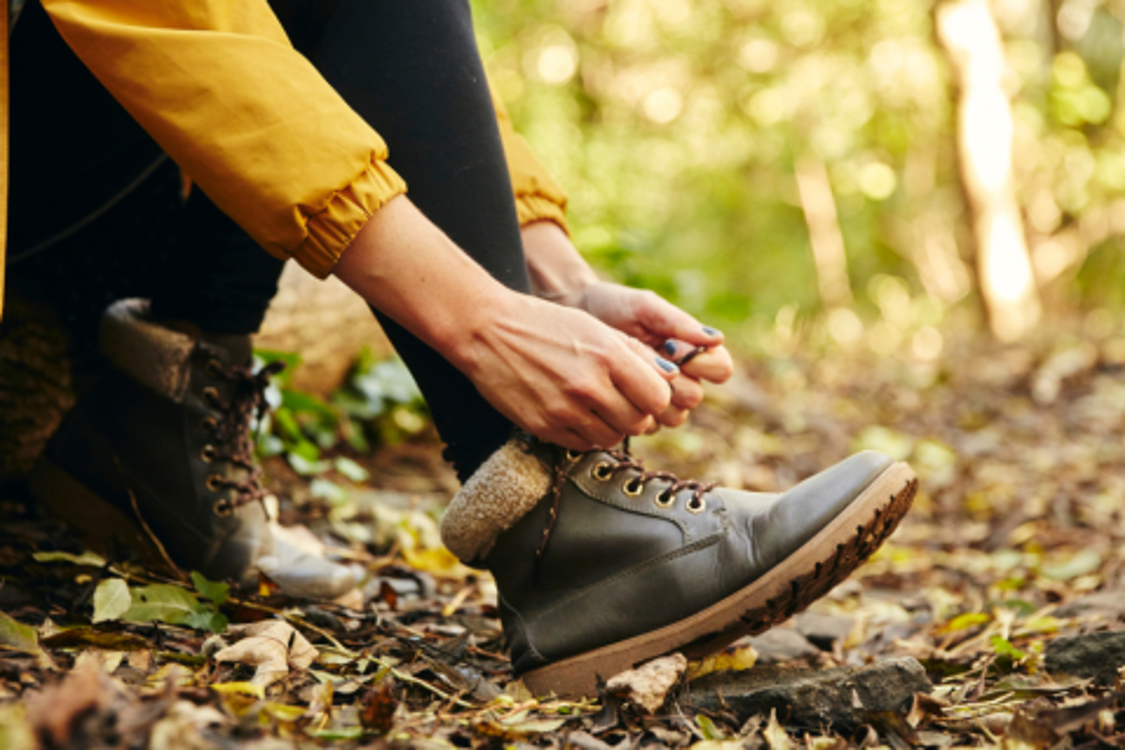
### Could you estimate how far the ruffled cuff seen at (345, 219) is from the camera? Measure in mm.
Around 754 millimeters.

### Could you estimate how far the cork-textured sole edge seen at (753, 598) is from the camera? Measure in mm.
Around 843 millimeters.

### Could you estimate how far the surface at (401, 254) is from the camera? Measure in mm.
Around 774 millimeters.

### Could you estimate how far the leather hiking boot seen at (655, 556) is from the camera? Measure in mm.
Around 873 millimeters.

### Could you estimate how far the surface at (359, 251) is from the camera? Measure in mm.
Around 769 millimeters.

### Could you estimate how far the surface at (87, 258) is from the camera? Measure in mm.
Around 1063 millimeters.

### What distance is there between the cork-textured sole edge seen at (753, 598) and the ruffled cuff seen at (345, 219)? Measure in mm.
Somewhere around 352 millimeters.

### Is the surface at (312, 15) less than 600 millimeters away from where the picture was taken?
Nope

